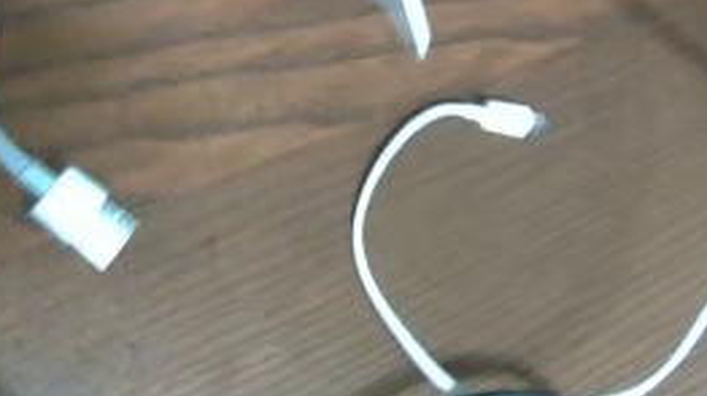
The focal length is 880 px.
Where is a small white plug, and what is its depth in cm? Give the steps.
Pixel: (76, 211)
Endpoints: (50, 189), (123, 245)
Size in pixels = sqrt((123 - 50)^2 + (245 - 189)^2) = 92 px
Physical size: about 2.5 cm
Distance from the camera = focal length * physical size / size in pixels = 880 * 2.5 / 92 = 23.9 cm
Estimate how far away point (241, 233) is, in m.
0.27
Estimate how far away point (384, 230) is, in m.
0.28
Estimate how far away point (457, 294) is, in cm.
29.1
